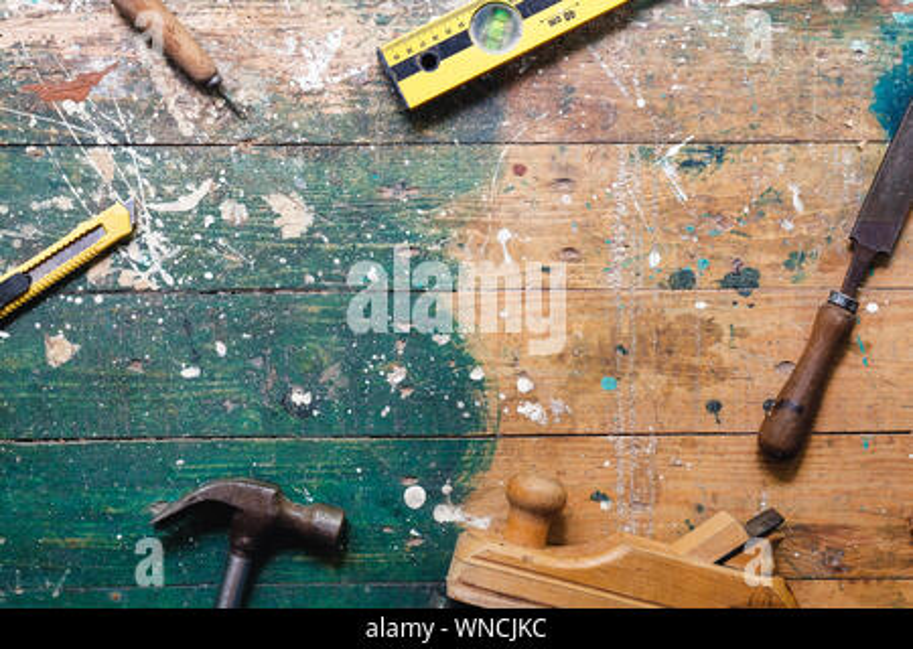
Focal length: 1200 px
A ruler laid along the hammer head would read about 0.131 metres.
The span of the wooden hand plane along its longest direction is 0.238 metres.
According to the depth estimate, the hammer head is 0.875 metres from the camera.
